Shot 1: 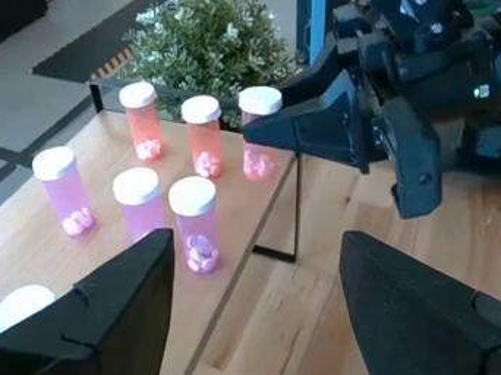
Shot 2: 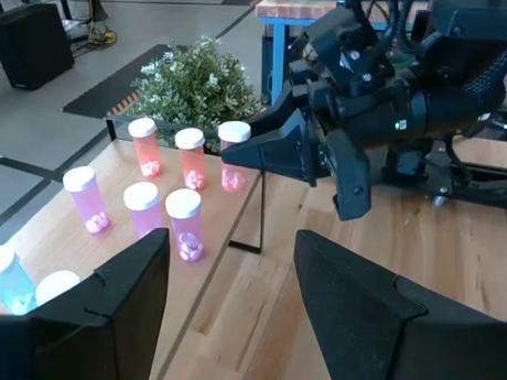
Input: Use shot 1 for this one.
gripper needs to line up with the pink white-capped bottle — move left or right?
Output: left
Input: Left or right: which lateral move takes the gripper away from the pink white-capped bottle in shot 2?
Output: right
